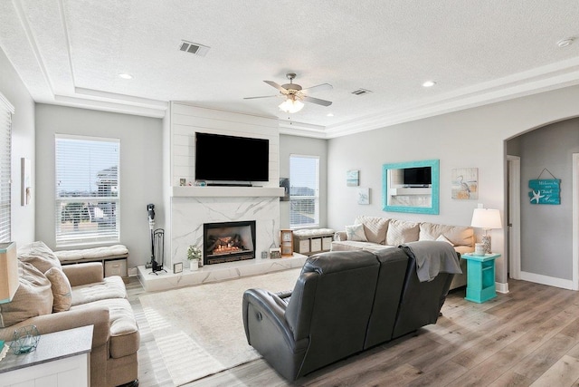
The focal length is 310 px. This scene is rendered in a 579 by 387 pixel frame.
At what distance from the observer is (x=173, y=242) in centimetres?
529

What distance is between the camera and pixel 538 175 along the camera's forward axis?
5.22 meters

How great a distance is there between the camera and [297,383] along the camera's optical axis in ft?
8.11

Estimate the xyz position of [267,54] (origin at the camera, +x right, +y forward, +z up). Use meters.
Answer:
(-0.25, 3.54, 1.57)

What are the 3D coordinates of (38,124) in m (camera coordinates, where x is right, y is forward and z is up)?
(-3.87, 4.82, 1.06)

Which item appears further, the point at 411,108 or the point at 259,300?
the point at 411,108

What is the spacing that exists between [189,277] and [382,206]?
13.3ft

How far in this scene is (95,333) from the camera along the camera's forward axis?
7.17ft

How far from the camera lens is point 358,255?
2.50m

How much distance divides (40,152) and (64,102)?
0.85 metres

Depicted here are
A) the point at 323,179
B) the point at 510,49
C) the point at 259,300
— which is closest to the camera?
the point at 259,300

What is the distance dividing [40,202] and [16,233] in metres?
1.50

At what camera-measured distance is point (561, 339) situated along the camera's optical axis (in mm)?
3223

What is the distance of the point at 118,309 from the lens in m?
2.79

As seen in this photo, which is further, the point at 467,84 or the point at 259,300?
the point at 467,84

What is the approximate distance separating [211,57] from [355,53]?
1651 mm

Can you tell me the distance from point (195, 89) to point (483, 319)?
16.1 ft

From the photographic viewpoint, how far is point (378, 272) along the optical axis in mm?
2580

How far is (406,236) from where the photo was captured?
18.6ft

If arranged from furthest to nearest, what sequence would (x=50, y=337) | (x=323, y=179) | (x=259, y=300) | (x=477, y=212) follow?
(x=323, y=179), (x=477, y=212), (x=259, y=300), (x=50, y=337)

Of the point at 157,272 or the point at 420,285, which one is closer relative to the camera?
the point at 420,285

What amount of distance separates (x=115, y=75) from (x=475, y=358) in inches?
205

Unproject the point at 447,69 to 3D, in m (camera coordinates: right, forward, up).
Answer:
(2.03, 4.03, 1.60)
